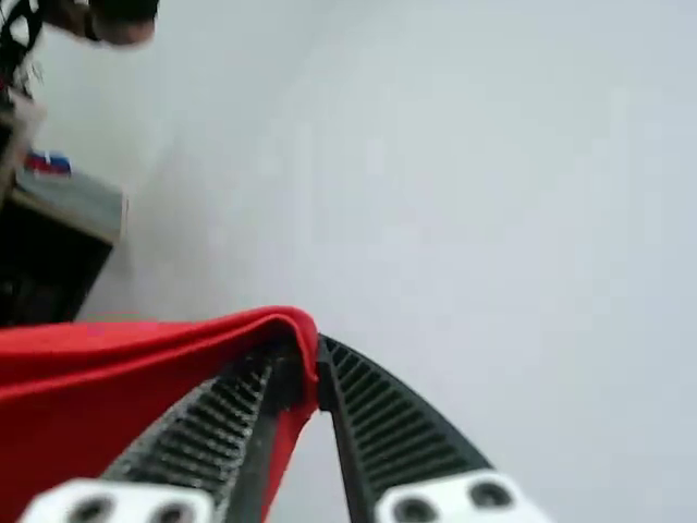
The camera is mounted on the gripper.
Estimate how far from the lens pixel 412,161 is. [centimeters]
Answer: 69.3 centimeters
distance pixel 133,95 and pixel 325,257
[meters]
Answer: 0.684 meters
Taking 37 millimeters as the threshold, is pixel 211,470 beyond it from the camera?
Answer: Yes
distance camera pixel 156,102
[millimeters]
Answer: 1055 millimeters
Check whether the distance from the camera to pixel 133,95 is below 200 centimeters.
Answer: Yes
